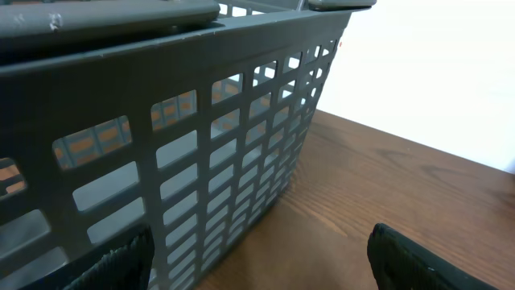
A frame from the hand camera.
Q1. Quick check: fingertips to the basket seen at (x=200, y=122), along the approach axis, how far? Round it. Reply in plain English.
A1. The forward distance from the fingertips along the tool axis to the basket seen at (x=200, y=122) is 2 inches.

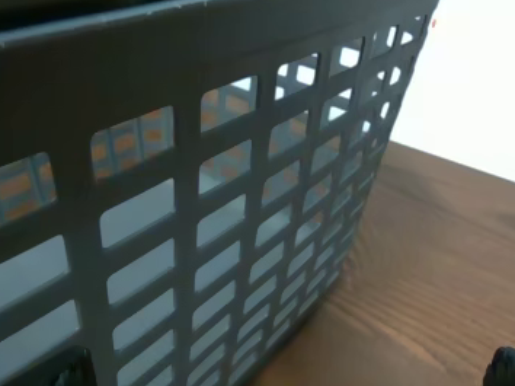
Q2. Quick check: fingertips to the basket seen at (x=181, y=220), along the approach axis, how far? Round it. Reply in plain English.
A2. The forward distance from the fingertips along the tool axis to the basket seen at (x=181, y=220) is 2 inches.

